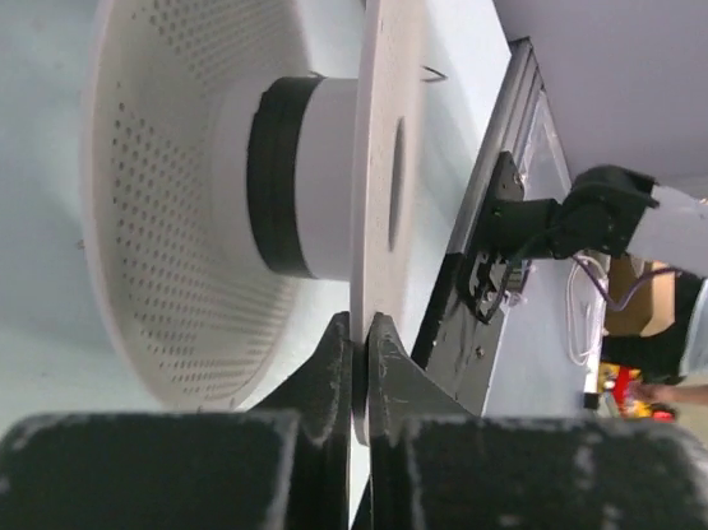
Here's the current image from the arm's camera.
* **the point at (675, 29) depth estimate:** 0.607 meters
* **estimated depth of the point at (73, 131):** 0.201 meters
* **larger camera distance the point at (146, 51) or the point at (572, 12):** The point at (572, 12)
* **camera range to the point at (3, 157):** 0.182 meters
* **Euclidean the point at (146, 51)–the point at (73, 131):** 0.087 meters
